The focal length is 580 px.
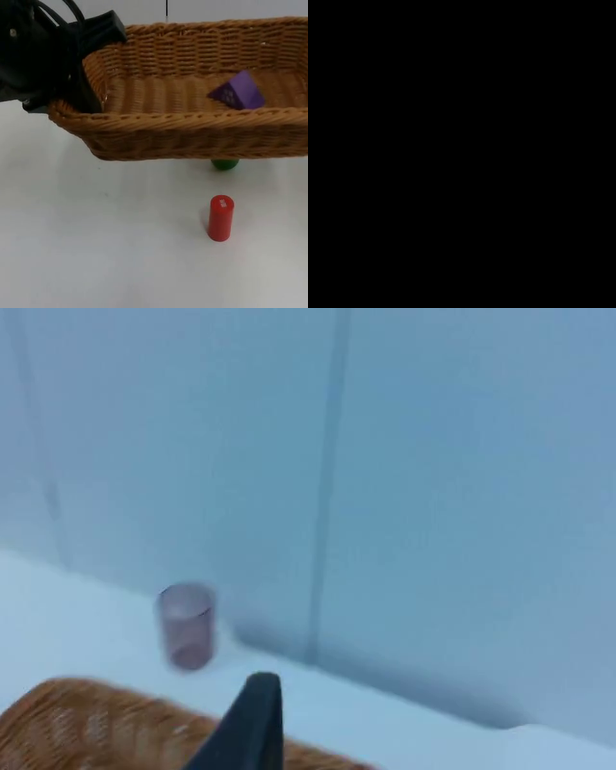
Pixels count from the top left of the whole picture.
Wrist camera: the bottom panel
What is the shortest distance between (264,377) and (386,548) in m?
0.227

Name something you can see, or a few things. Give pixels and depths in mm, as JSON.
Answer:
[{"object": "grey partition wall", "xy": [434, 501], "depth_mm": 604}, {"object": "pinkish cylinder", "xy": [186, 627], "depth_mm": 705}]

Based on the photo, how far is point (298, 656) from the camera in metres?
0.830

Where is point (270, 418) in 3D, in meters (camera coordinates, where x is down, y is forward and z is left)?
(-0.147, 0.628, 0.039)

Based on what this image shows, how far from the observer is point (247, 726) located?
91 mm

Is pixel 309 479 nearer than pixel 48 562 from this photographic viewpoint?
Yes

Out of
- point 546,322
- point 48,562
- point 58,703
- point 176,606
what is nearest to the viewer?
point 546,322

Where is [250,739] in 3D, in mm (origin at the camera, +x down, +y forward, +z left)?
(27, 87, 8)

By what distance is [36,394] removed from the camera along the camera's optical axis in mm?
754

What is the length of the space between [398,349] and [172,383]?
0.862 feet

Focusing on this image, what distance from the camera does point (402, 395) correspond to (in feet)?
1.816

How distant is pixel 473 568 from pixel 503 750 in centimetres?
22.9

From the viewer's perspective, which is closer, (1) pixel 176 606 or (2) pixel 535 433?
(2) pixel 535 433

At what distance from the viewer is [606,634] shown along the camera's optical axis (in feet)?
2.008

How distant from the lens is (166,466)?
0.730 metres

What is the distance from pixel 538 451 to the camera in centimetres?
53.2

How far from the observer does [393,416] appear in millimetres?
569

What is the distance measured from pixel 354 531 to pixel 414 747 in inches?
10.37
